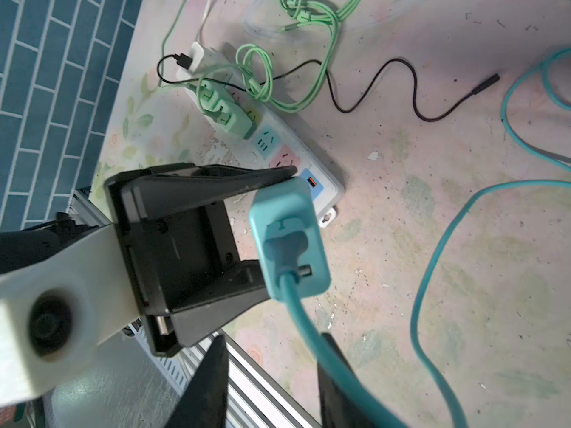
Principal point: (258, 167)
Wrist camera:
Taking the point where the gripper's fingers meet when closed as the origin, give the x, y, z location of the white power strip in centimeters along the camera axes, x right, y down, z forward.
(0.9, -9.6, 27.9)
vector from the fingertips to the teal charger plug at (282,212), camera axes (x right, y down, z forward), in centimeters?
(0.6, -4.0, 1.5)
